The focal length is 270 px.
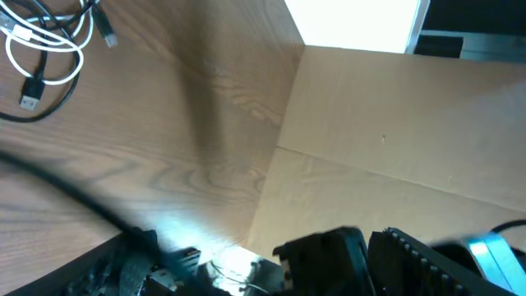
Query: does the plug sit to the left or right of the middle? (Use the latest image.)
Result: left
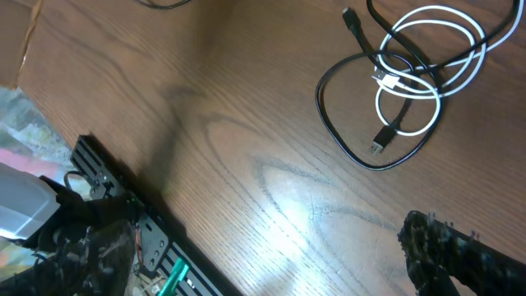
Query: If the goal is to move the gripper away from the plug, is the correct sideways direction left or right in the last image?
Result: left
